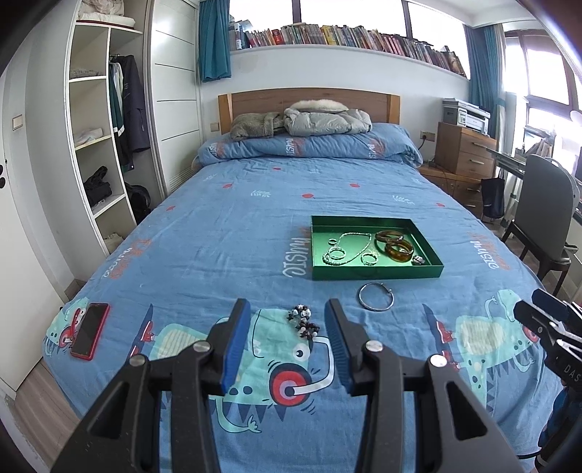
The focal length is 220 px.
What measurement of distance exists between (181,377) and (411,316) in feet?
1.31

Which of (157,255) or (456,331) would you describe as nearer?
(456,331)

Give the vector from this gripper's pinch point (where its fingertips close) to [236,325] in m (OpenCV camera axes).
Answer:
(-0.023, 0.001, -0.036)

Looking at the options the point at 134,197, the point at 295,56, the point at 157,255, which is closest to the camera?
the point at 157,255

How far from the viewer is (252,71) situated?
4.877 feet

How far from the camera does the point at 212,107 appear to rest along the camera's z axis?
1.69m

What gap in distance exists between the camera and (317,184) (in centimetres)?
93.3

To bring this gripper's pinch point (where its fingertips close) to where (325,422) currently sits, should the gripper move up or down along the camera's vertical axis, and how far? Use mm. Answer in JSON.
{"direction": "down", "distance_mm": 204}

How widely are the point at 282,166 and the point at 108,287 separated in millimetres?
1037

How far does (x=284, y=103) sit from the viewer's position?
1.60 meters

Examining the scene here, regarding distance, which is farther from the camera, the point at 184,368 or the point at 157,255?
the point at 157,255

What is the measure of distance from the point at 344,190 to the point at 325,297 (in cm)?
58.1

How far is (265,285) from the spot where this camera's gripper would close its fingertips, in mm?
315

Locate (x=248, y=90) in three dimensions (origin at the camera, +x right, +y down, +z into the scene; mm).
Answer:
(-335, -1322, 1562)

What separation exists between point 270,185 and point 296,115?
715mm

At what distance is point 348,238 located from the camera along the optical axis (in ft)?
1.84

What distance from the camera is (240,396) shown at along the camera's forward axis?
0.866 feet

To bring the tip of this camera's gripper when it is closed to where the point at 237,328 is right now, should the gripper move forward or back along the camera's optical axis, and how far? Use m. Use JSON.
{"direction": "back", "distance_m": 0.037}

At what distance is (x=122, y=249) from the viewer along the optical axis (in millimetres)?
606

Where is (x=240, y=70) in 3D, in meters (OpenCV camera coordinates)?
(-0.412, -1.531, 1.479)

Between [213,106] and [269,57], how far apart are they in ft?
2.24

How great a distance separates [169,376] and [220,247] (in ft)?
1.69

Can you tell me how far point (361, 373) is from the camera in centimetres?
6.9

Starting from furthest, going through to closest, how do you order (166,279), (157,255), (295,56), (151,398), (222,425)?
1. (295,56)
2. (157,255)
3. (166,279)
4. (222,425)
5. (151,398)

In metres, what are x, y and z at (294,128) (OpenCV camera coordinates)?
(0.043, -0.747, 1.290)

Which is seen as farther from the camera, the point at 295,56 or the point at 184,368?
the point at 295,56

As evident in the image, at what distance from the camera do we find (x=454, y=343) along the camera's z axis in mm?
288
